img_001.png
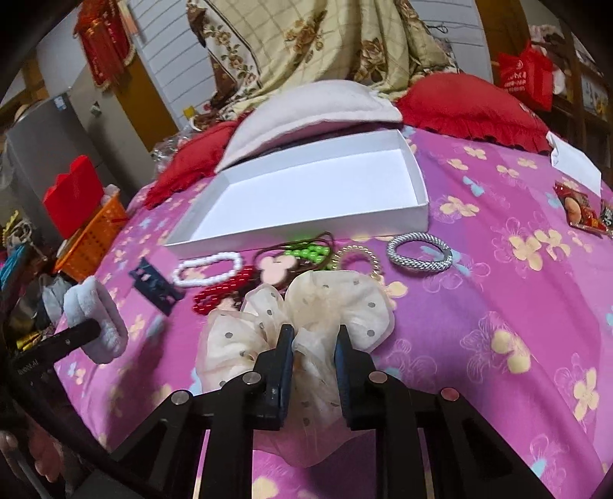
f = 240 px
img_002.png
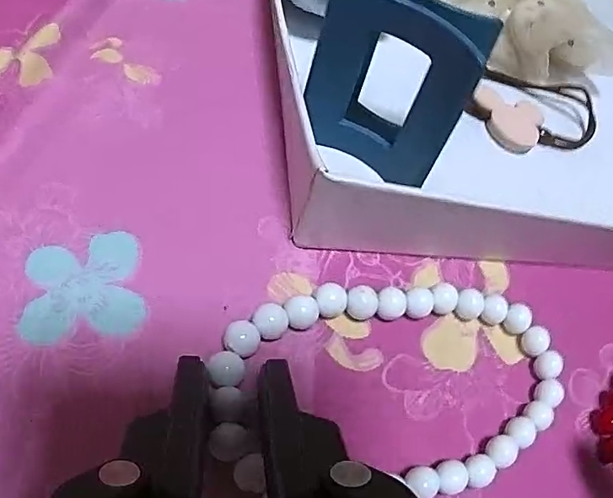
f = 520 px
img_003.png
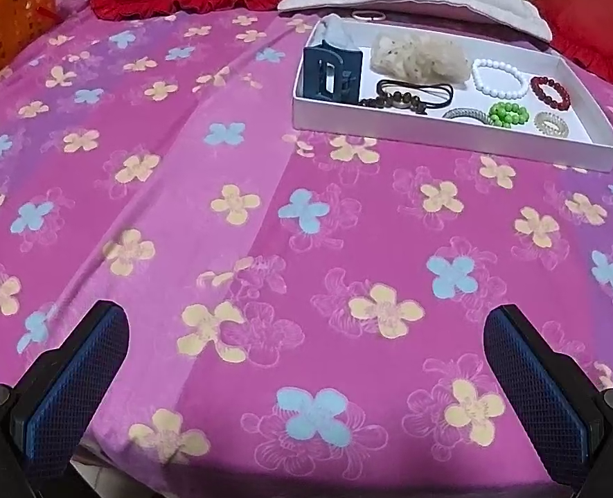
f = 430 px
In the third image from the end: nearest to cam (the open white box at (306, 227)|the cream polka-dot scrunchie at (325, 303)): The cream polka-dot scrunchie
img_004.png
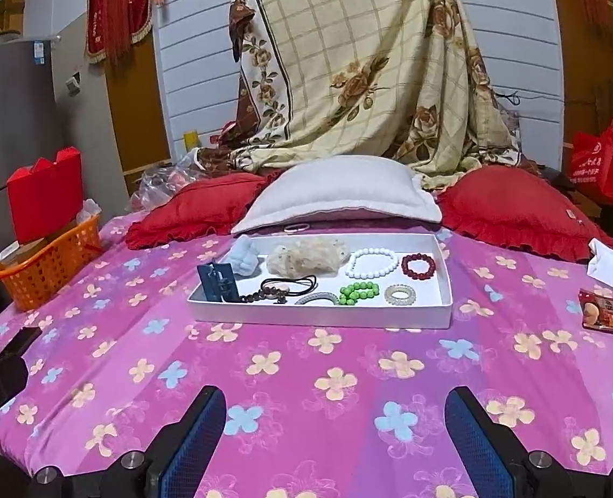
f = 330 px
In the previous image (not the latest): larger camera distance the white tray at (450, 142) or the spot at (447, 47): The spot at (447, 47)
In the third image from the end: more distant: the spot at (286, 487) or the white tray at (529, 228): The white tray at (529, 228)
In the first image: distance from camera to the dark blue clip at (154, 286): 228 millimetres
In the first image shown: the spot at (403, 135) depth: 338 millimetres
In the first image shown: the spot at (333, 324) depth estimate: 121 millimetres
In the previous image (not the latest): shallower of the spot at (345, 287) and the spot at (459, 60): The spot at (345, 287)
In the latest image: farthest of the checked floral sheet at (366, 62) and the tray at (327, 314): The checked floral sheet
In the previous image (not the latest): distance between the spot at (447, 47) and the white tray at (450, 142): 159 millimetres
